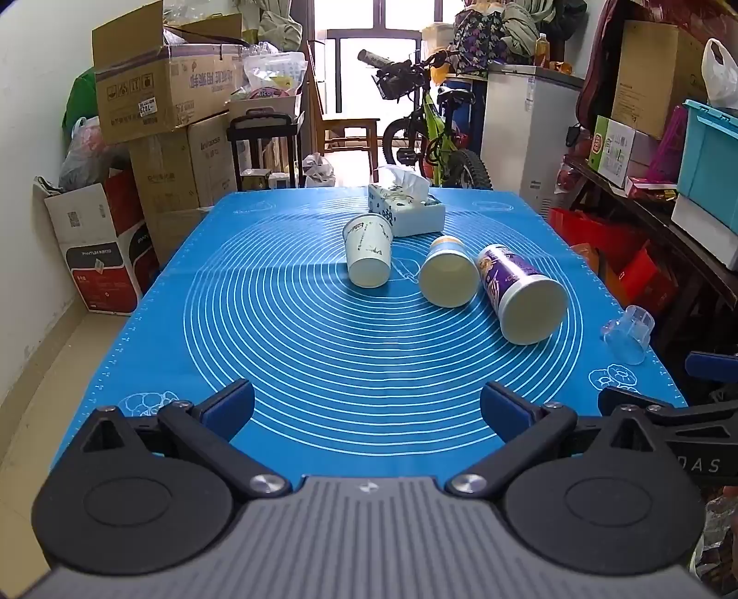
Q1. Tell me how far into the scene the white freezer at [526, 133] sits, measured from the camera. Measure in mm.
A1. 1315 mm

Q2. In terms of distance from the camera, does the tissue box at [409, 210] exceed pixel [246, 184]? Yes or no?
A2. no

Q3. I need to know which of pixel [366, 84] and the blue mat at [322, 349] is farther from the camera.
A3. pixel [366, 84]

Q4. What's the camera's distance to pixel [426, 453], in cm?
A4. 25.4 cm

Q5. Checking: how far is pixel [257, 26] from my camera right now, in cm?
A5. 135.7 cm

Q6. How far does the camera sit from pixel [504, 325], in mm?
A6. 334 mm

